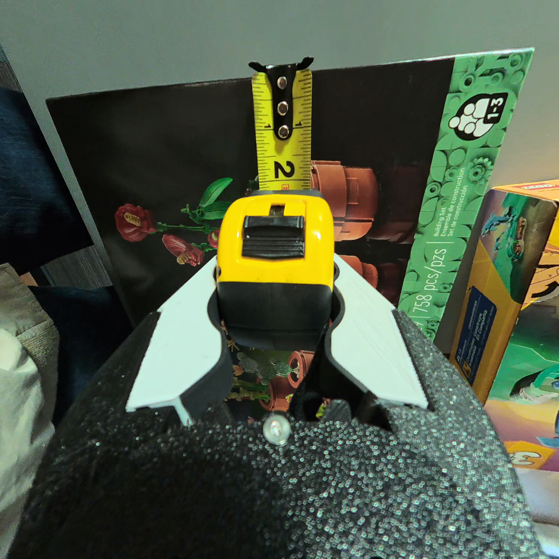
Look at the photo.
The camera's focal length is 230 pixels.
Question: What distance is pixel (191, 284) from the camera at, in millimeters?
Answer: Pixel (191, 284) is at a depth of 105 millimeters.

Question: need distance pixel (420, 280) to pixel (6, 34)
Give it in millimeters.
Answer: A string stretched from pixel (420, 280) to pixel (6, 34) would measure 356 millimeters.

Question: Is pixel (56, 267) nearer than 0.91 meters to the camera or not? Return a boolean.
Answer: False

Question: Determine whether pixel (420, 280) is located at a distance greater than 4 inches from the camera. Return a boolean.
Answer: True

